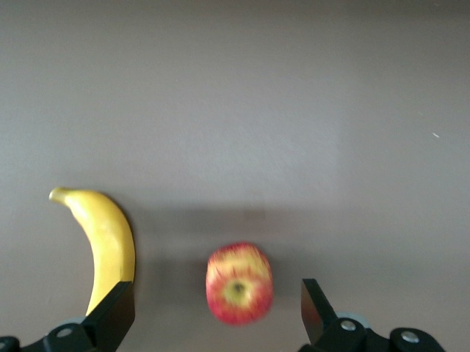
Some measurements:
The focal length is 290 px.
- please estimate depth for the banana seen at <103, 246>
Roughly is fine.
- About 11 inches
- How far to the left or right of where the gripper is pointing is the banana seen at <103, 246>? Roughly is fine.
- Left: 5 inches
- State the distance between the gripper fingertips and the apple seen at <239, 283>. Roughly is fine.
- About 4 inches
